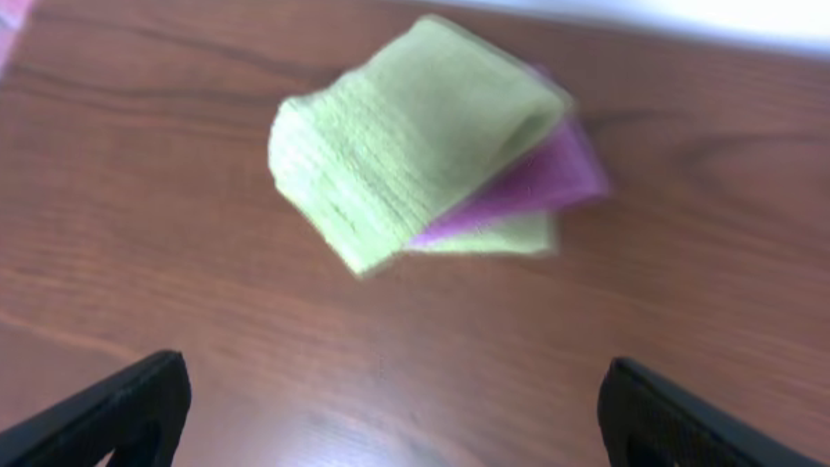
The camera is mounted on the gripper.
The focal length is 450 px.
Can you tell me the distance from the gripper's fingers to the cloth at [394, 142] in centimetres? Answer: 18.4 cm.
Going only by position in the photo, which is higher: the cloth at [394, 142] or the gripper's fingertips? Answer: The cloth at [394, 142].
